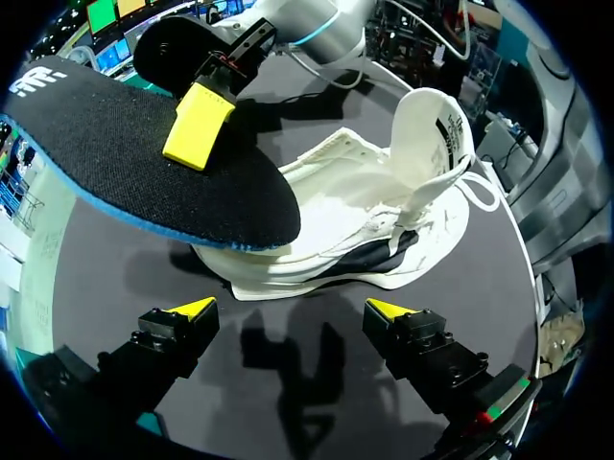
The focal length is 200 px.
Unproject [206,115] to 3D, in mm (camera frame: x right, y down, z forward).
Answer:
(-43, -52, 75)

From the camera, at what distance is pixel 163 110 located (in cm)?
7.2

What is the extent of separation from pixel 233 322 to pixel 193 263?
83mm

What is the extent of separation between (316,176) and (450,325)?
22.1cm

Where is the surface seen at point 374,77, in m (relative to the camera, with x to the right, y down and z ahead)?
(0.239, -0.493, 0.487)

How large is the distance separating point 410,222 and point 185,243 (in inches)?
9.22

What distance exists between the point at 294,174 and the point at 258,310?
13.0 cm

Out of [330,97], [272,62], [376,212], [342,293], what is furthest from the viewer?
[272,62]

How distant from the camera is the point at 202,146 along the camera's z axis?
0.076 meters

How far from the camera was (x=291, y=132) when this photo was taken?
1.019ft

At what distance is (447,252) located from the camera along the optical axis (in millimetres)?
172

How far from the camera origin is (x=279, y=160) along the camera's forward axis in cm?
27.9

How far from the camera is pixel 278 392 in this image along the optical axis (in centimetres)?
14.6

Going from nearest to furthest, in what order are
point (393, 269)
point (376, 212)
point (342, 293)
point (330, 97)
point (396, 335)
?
point (396, 335) < point (376, 212) < point (393, 269) < point (342, 293) < point (330, 97)

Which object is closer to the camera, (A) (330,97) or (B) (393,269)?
(B) (393,269)

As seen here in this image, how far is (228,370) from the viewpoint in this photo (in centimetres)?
15.4

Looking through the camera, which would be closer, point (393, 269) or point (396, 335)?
point (396, 335)

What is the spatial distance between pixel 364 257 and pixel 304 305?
8.7 cm

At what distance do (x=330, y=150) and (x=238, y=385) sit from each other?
8.76 inches

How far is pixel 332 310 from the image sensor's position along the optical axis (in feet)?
0.607

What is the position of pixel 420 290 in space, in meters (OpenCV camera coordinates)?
(0.133, 0.068, 0.190)

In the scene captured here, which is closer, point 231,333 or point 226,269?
point 226,269

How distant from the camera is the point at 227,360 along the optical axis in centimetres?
15.9
